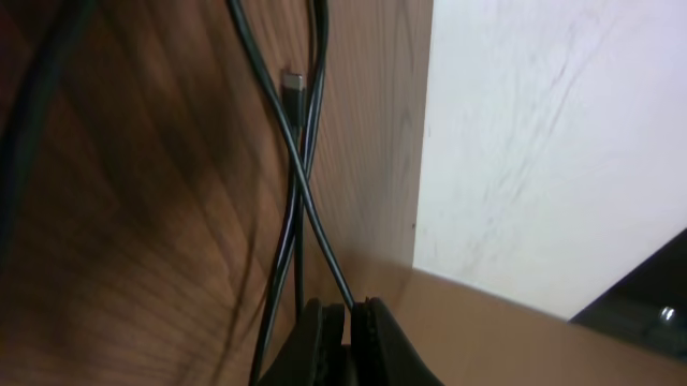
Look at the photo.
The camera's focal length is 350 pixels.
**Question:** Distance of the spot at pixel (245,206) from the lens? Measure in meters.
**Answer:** 0.160 meters

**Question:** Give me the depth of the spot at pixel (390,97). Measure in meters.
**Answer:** 0.310 meters

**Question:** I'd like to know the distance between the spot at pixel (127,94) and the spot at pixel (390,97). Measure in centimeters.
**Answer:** 24.4 centimeters

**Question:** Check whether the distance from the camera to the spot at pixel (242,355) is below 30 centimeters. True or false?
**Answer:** True

